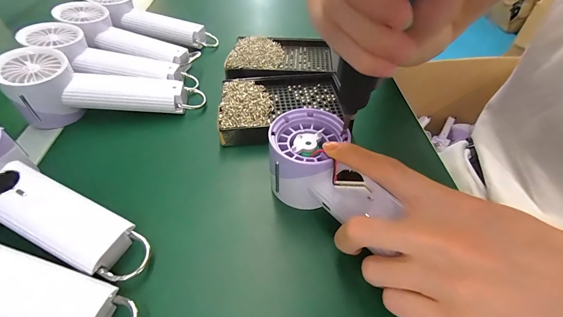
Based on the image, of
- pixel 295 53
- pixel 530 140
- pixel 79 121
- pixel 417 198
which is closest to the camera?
pixel 417 198

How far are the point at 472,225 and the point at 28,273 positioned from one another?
25.7 centimetres

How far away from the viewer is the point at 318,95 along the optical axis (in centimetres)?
32.3

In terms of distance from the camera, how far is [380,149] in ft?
1.07

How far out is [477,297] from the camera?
0.419 ft

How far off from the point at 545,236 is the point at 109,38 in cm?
46.3

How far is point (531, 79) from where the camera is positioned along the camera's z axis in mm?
257

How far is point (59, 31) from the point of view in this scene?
329 millimetres

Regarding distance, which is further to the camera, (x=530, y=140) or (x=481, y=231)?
(x=530, y=140)

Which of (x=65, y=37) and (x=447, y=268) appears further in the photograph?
(x=65, y=37)

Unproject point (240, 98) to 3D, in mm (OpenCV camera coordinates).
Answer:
(-43, -63, 296)

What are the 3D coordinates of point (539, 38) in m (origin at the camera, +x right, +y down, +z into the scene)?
(0.230, -0.107, 0.251)

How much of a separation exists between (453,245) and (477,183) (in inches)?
9.50

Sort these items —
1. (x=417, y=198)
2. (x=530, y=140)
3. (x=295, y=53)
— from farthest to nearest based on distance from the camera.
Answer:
(x=295, y=53) → (x=530, y=140) → (x=417, y=198)

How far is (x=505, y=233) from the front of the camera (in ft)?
0.44

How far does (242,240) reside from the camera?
1.361ft

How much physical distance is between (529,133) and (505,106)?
0.162 feet

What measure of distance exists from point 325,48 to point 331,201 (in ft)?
0.89

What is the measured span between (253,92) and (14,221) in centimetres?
22.6

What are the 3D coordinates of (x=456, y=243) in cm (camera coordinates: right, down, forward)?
(8.4, 4.1, 13.5)

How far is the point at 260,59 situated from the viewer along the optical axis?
0.36 meters

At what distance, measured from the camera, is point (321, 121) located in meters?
0.23

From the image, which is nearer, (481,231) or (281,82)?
(481,231)
